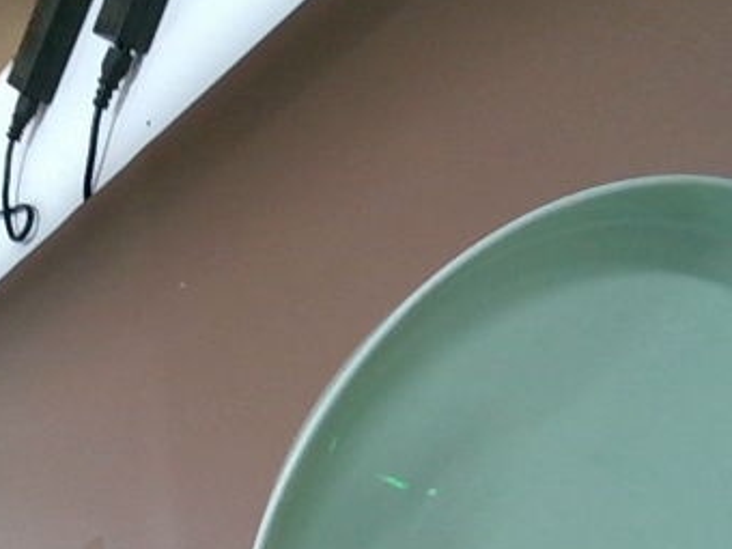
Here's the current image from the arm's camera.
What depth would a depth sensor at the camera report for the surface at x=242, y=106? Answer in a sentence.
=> The camera is separated from the surface at x=242, y=106 by 53.9 cm.
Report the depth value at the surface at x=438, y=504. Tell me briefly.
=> The surface at x=438, y=504 sits 16.5 cm from the camera.
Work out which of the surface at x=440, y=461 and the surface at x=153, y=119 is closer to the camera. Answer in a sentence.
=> Comparing the surface at x=440, y=461 with the surface at x=153, y=119, the nearer to the camera is the surface at x=440, y=461.
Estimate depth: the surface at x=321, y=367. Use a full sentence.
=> The camera's distance to the surface at x=321, y=367 comes out to 44.4 cm.
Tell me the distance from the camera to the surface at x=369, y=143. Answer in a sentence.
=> The distance between the lens and the surface at x=369, y=143 is 46.0 cm.
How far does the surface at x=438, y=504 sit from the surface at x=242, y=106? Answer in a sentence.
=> The surface at x=242, y=106 and the surface at x=438, y=504 sit about 41.5 cm from each other.
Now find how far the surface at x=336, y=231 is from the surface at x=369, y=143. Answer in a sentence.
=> The real-world distance between the surface at x=369, y=143 and the surface at x=336, y=231 is approximately 5.0 cm.
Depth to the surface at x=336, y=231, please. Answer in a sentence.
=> In this image, the depth of the surface at x=336, y=231 is roughly 46.0 cm.
